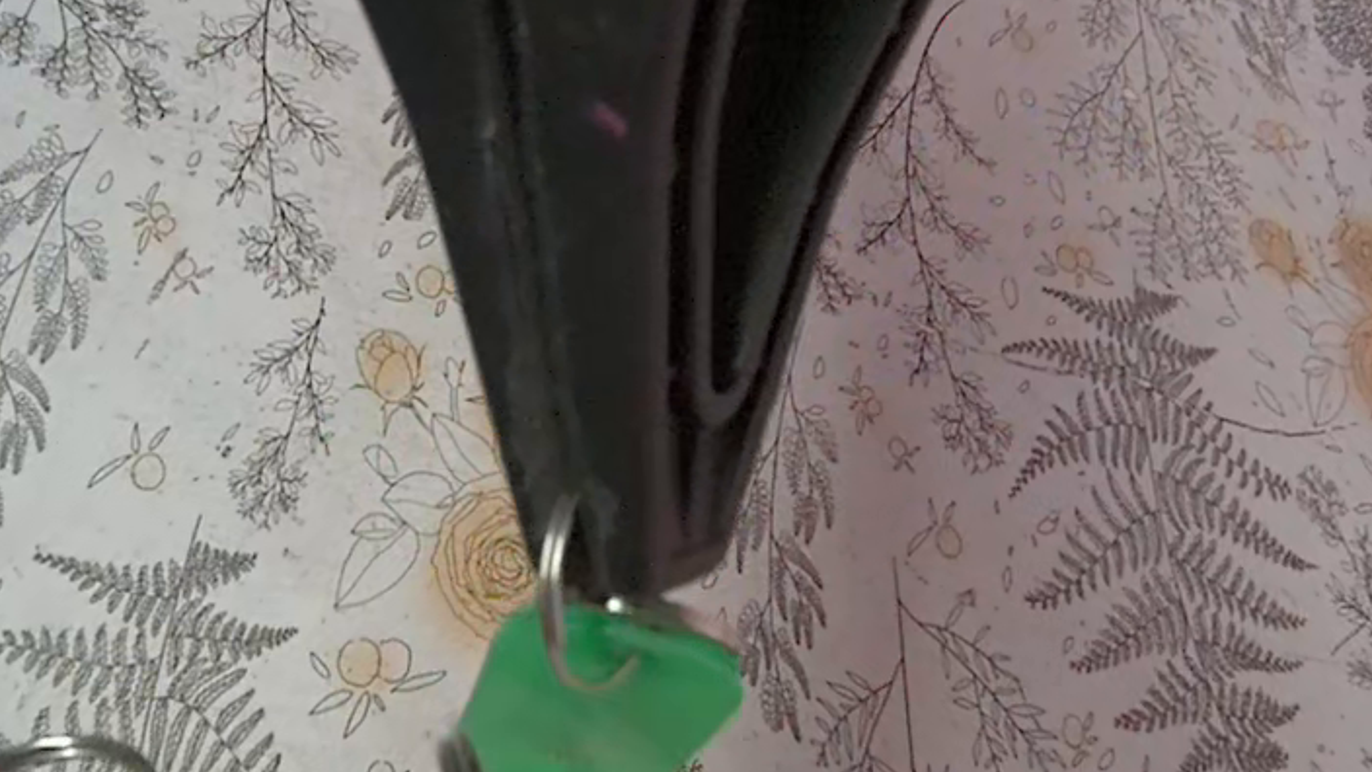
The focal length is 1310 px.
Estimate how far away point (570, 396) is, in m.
0.092
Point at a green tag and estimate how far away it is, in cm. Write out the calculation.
Pixel: (570, 743)
Opposite edges: (476, 684), (710, 738)
Size in the image = √((710 − 476)² + (738 − 684)²) = 240 px
True size ≈ 2.0 cm
Distance = focal length × true size ÷ size in the image = 1310 × 2.0 ÷ 240 = 10.9 cm
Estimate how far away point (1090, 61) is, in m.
0.454
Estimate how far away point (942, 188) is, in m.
0.414
